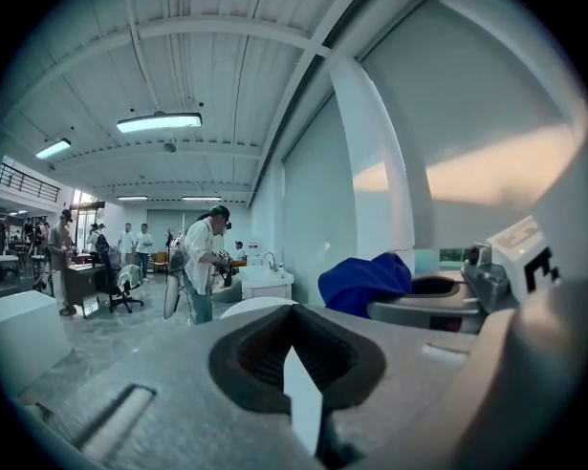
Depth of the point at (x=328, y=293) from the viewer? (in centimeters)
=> 14.5 centimeters.
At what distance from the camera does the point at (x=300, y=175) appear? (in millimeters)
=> 1723 millimeters.
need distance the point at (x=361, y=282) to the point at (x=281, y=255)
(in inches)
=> 82.6 inches.
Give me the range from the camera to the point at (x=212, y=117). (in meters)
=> 1.515 meters.
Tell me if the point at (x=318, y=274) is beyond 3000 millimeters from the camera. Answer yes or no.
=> No.
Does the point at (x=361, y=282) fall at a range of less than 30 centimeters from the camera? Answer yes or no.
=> Yes.
